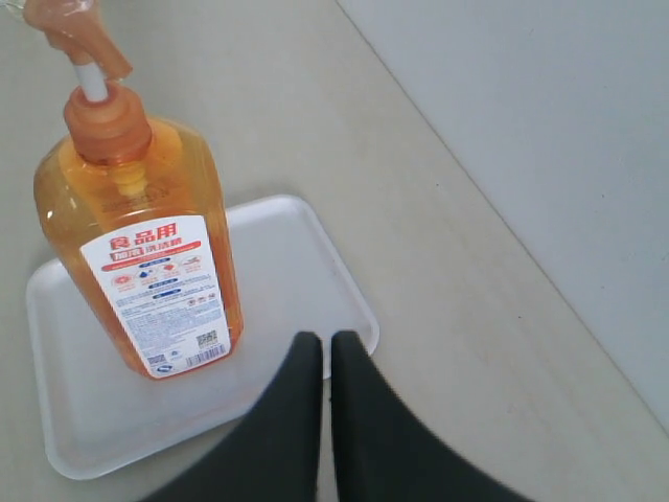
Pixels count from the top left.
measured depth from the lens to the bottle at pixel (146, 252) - 27.6 cm
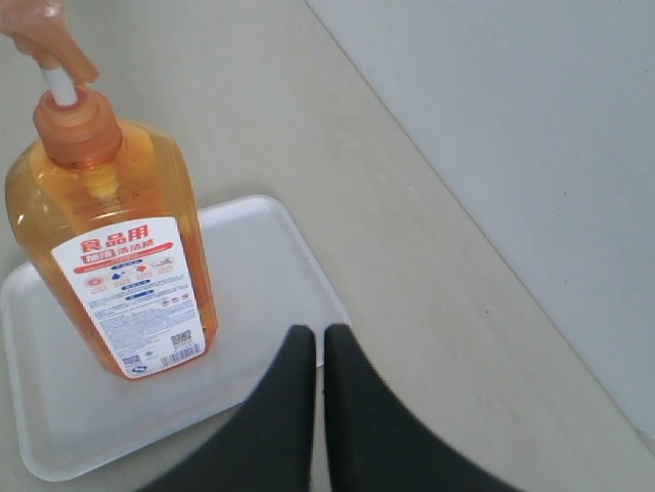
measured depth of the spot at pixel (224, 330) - 43.8 cm
